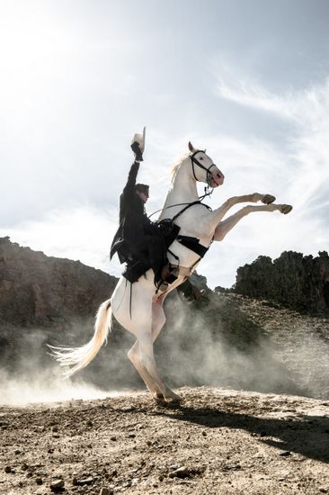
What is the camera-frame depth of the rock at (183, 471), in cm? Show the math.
Edges: (169, 473), (194, 473)
Physical size across the line of sight ≈ 18.0 cm
Size in the image = 194 - 169 = 25 px
Focal length ≈ 470 px
Depth = focal length · physical size / size in the image = 470 · 18.0 / 25 = 338.4 cm
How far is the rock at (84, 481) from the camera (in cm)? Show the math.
Edges: (73, 484), (93, 480)
Physical size across the line of sight ≈ 13.9 cm
Size in the image = √((93 - 73)² + (484 - 480)²) = 20 px
Depth = focal length · physical size / size in the image = 470 · 13.9 / 20 = 326.6 cm
